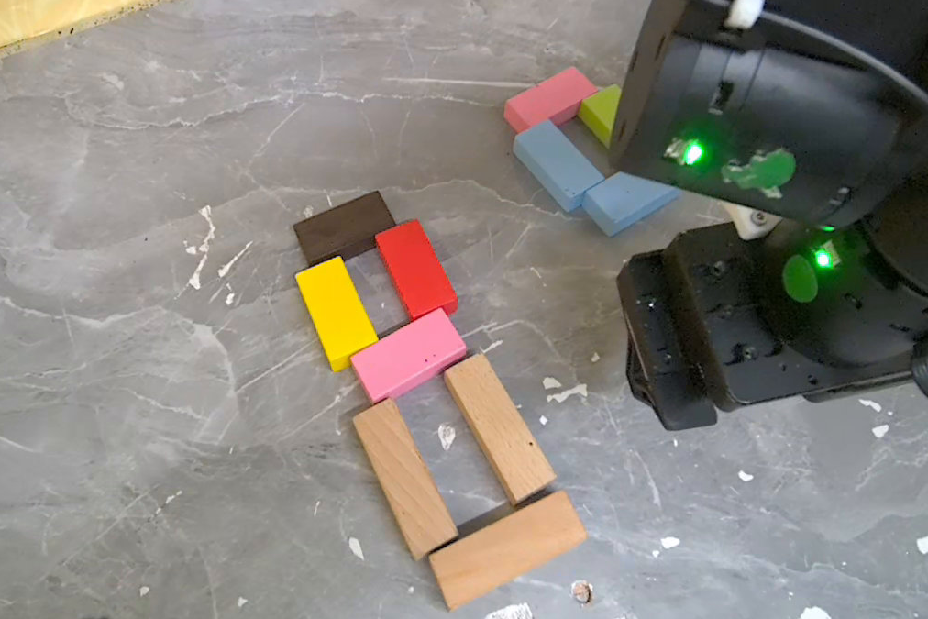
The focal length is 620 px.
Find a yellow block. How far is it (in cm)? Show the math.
Position in the image: (329, 293)
Endpoints: (318, 265), (354, 353)
Apparent size = sqrt((354 - 318)**2 + (353 - 265)**2) = 95 px
Actual size ~ 5.7 cm
Depth = focal length * actual size / apparent size = 620 * 5.7 / 95 = 37.2 cm
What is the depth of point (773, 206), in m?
0.183
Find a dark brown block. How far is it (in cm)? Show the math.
Position in the image: (341, 232)
Endpoints: (301, 249), (390, 213)
Apparent size = sqrt((390 - 301)**2 + (249 - 213)**2) = 96 px
Actual size ~ 5.9 cm
Depth = focal length * actual size / apparent size = 620 * 5.9 / 96 = 38.1 cm
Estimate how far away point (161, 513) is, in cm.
32.2
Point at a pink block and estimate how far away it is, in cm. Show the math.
Position in the image: (421, 347)
Endpoints: (362, 382), (456, 330)
Apparent size = sqrt((456 - 362)**2 + (382 - 330)**2) = 107 px
Actual size ~ 5.9 cm
Depth = focal length * actual size / apparent size = 620 * 5.9 / 107 = 34.2 cm
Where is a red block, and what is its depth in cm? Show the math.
Position in the image: (421, 282)
Endpoints: (395, 226), (434, 309)
Apparent size = sqrt((434 - 395)**2 + (309 - 226)**2) = 92 px
Actual size ~ 5.7 cm
Depth = focal length * actual size / apparent size = 620 * 5.7 / 92 = 38.4 cm
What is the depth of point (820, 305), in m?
0.208
